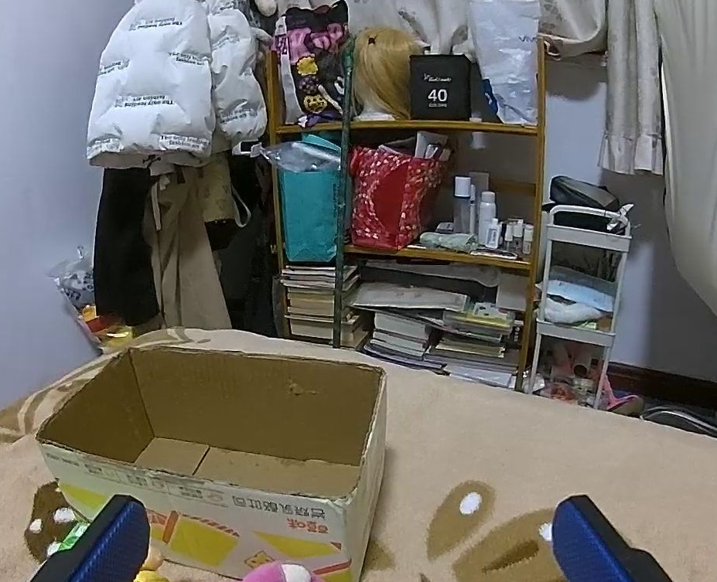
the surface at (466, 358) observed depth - 48.7 inches
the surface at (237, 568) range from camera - 11.4 inches
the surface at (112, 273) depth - 46.3 inches
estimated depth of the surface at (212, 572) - 11.7 inches
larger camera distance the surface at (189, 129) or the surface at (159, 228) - the surface at (159, 228)
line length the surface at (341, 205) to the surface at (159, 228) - 19.5 inches
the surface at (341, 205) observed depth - 45.4 inches
